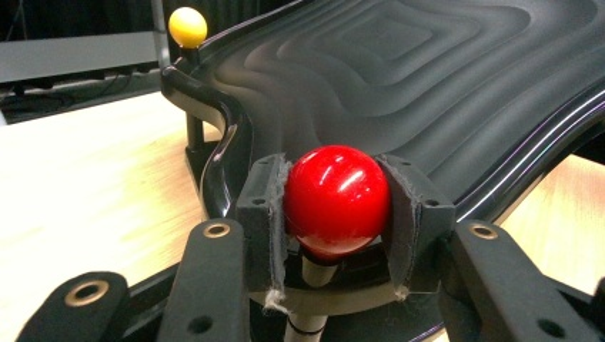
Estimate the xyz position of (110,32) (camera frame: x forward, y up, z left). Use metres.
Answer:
(1.487, 0.674, 0.926)

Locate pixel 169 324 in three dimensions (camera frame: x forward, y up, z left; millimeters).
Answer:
(48, -24, 21)

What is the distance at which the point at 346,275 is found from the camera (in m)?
0.115

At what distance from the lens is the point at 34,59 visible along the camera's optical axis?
4.282 ft

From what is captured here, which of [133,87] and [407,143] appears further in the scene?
[133,87]

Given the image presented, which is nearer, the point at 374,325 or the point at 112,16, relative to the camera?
the point at 374,325

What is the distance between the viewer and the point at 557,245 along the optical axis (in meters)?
0.291

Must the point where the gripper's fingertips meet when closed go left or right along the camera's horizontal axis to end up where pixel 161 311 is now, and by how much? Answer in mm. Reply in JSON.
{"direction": "left", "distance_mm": 39}

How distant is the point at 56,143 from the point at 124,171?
0.327 feet

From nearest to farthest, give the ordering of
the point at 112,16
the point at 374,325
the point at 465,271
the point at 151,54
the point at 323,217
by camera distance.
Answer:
the point at 465,271 < the point at 323,217 < the point at 374,325 < the point at 112,16 < the point at 151,54

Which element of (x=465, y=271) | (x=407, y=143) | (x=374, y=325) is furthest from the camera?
(x=374, y=325)

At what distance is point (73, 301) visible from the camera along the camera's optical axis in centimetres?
5.4

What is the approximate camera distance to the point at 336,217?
0.081 metres

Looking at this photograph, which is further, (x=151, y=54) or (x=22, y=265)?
(x=151, y=54)

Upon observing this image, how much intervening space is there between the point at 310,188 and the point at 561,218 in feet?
1.215

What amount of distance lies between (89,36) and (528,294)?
183.0cm

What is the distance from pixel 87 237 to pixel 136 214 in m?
0.037

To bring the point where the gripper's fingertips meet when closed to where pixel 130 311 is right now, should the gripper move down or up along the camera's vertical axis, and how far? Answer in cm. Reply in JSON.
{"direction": "down", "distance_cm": 2.1}

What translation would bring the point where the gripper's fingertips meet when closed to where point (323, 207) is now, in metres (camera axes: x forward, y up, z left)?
(-0.030, -0.003, 0.005)

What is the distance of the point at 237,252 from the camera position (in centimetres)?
6.4

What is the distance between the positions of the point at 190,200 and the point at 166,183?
37 millimetres

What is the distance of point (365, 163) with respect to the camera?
90 millimetres

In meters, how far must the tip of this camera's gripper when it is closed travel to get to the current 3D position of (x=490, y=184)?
0.070

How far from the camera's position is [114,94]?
1.813m

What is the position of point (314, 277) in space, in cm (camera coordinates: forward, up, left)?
(9.9, -3.4, -0.4)

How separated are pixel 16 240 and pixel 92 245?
5.4 cm

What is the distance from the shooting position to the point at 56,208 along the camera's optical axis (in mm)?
256
